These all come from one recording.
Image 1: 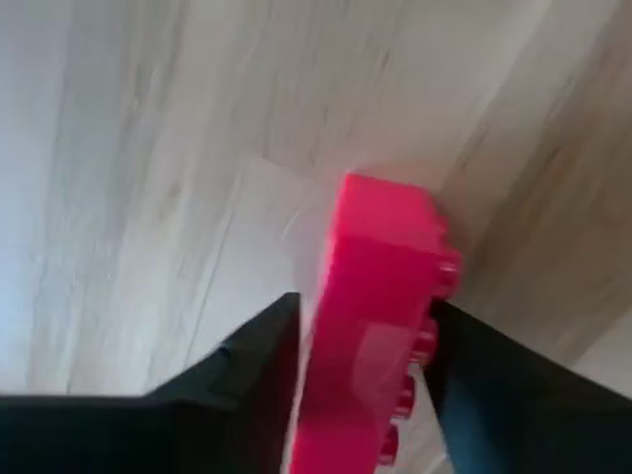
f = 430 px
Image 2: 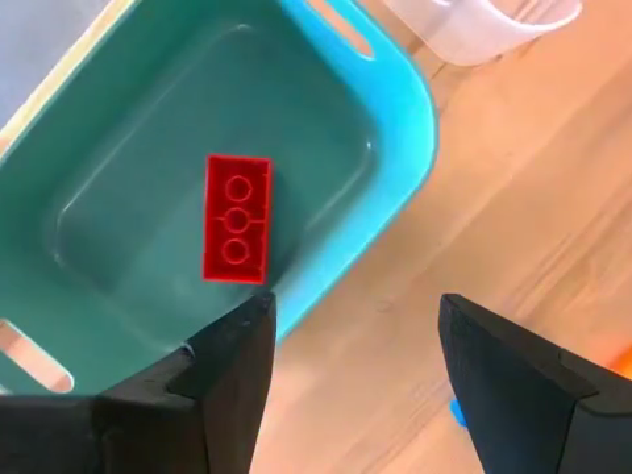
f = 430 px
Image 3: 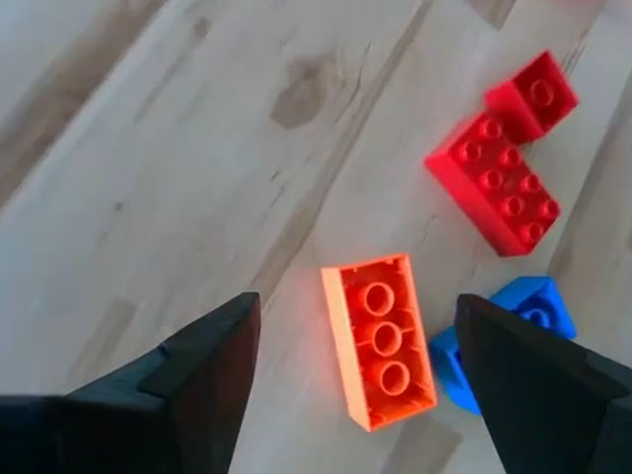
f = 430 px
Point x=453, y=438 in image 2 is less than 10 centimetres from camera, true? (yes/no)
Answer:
No.
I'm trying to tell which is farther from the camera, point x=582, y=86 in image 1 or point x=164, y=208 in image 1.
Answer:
Point x=164, y=208 in image 1.
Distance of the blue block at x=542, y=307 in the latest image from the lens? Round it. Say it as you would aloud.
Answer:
Nineteen centimetres.
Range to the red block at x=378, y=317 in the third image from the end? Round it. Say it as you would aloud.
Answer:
Eight centimetres.
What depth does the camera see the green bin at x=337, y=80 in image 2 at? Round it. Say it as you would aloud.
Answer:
Twenty-three centimetres.
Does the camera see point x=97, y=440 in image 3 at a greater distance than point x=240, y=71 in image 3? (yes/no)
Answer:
No.
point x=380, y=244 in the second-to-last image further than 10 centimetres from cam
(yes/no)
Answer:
Yes.
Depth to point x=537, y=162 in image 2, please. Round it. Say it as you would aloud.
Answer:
Twenty-four centimetres.
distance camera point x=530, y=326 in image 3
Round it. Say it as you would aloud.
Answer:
Eight centimetres.
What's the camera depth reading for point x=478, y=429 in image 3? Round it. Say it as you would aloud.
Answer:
Twenty centimetres.
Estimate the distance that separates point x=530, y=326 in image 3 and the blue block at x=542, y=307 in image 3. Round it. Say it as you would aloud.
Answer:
Thirteen centimetres.
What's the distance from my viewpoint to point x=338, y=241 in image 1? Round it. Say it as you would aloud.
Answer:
Seven centimetres.
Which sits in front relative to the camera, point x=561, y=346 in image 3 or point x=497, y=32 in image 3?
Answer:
Point x=561, y=346 in image 3.
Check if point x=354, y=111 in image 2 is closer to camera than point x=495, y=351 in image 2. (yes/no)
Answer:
No.
